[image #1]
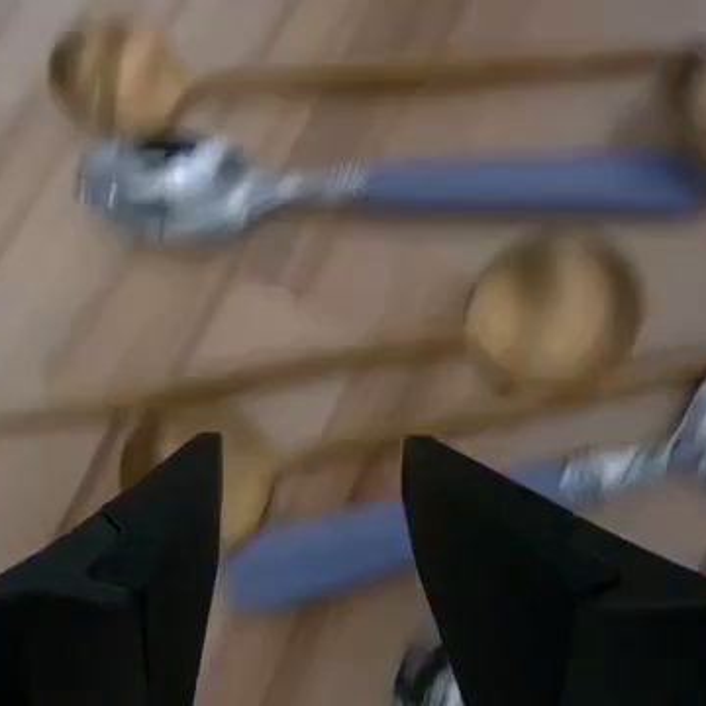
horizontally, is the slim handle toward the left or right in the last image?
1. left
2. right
2.
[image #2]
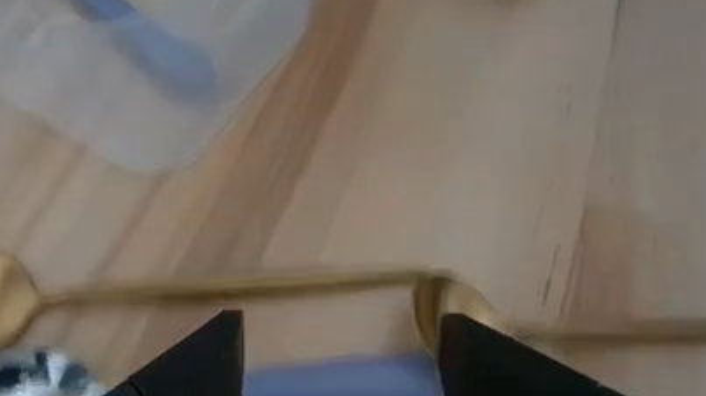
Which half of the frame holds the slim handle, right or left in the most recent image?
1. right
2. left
2.
